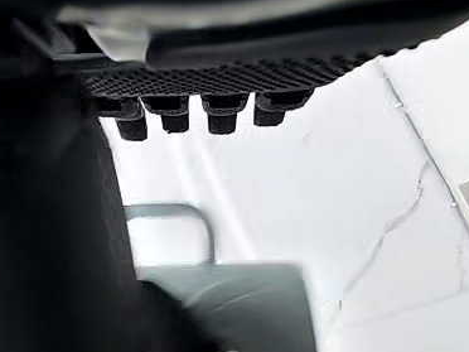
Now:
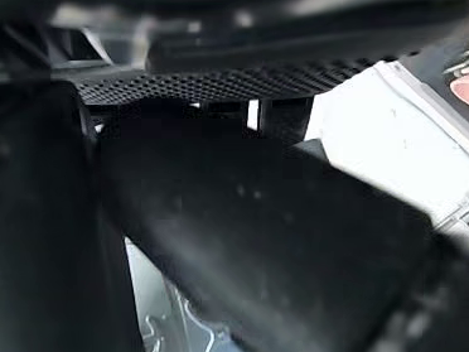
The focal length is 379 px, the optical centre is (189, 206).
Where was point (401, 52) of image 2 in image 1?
on the gripper
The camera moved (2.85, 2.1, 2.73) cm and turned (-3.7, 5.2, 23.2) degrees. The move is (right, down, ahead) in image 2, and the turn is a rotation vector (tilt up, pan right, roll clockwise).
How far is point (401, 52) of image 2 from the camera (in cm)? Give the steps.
Same point in image 1: it moves with the camera, so can't triangulate
Estimated depth ≈ 6.2 cm
